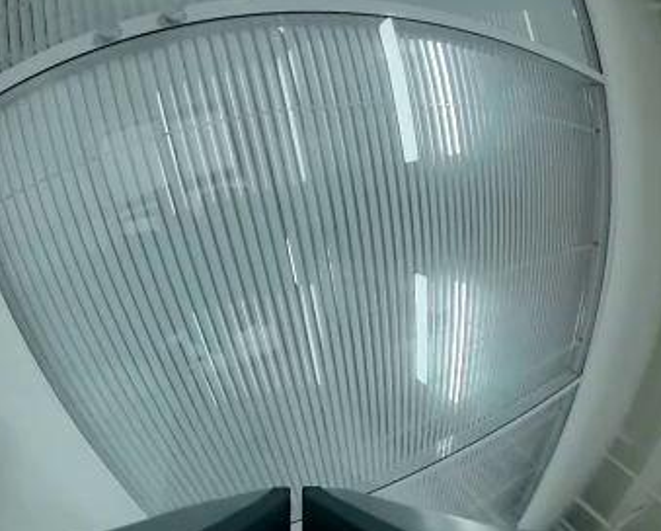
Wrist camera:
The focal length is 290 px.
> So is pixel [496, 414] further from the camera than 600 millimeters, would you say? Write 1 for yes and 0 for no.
1
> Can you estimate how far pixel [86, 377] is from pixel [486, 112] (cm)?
Around 93.4 centimeters, point to point.
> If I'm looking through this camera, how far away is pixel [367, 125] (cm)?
Estimated at 51.2 centimeters.
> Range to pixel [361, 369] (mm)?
Close to 588 millimeters.
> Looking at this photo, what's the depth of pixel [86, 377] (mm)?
Estimated at 383 millimeters.
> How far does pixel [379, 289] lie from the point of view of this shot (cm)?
About 57.2 centimeters from the camera.
